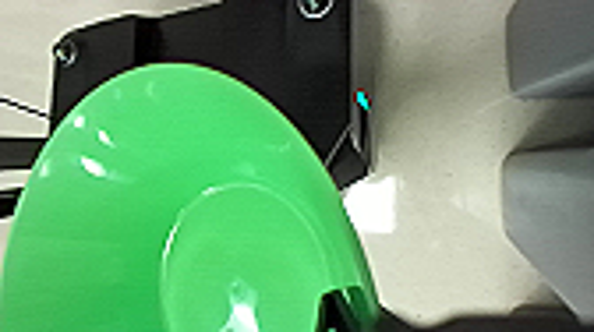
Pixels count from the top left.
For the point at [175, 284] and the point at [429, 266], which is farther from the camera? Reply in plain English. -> That would be the point at [429, 266].
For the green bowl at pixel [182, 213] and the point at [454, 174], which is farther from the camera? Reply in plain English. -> That would be the point at [454, 174].
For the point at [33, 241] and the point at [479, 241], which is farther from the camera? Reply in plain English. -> That would be the point at [479, 241].
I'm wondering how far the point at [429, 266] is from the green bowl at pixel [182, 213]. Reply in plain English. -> It's about 672 mm.
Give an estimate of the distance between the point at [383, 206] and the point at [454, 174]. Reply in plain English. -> roughly 167 mm
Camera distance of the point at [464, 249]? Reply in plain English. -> I'd say 696 mm.
